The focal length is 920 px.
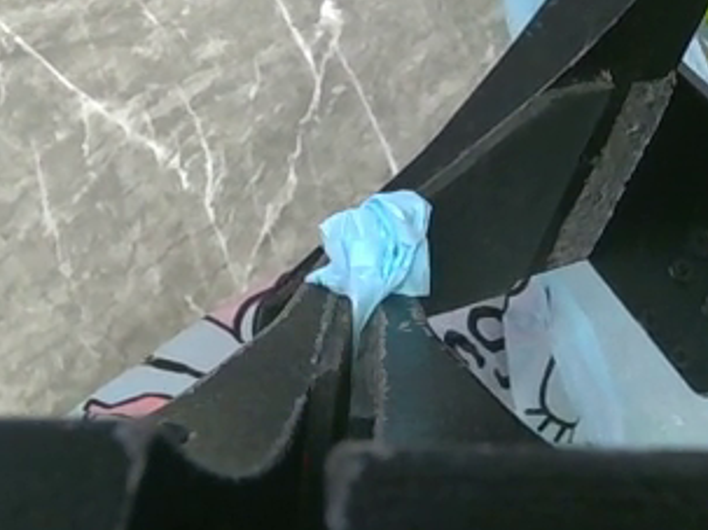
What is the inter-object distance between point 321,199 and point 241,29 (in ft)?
0.384

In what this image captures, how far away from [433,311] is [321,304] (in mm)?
61

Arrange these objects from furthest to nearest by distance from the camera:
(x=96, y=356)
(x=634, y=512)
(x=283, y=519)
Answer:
(x=96, y=356)
(x=283, y=519)
(x=634, y=512)

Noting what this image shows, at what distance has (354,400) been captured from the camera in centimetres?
9.1

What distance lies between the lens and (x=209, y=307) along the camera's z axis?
0.464 m

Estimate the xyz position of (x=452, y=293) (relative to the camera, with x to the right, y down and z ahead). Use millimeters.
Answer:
(19, 5, 173)

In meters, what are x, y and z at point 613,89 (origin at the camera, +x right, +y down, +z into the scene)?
(0.045, -0.031, 0.156)

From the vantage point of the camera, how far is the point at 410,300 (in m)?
0.121

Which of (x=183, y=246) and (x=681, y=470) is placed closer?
(x=681, y=470)

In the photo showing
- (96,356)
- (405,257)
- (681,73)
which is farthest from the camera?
(96,356)

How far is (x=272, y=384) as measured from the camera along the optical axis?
0.092 meters

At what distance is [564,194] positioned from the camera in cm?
16.8

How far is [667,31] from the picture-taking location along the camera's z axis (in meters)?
0.151

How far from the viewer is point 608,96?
153 millimetres

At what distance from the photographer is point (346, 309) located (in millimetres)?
116

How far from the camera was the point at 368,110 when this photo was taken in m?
0.528

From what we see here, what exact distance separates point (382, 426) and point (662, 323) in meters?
0.118

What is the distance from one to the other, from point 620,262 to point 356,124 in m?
0.347

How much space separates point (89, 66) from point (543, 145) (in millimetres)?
397

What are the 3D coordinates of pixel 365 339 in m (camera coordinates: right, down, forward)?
(0.001, 0.008, 0.107)

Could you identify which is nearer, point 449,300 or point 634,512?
point 634,512

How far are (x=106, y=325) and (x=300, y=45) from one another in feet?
0.655

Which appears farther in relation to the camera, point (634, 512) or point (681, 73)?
point (681, 73)
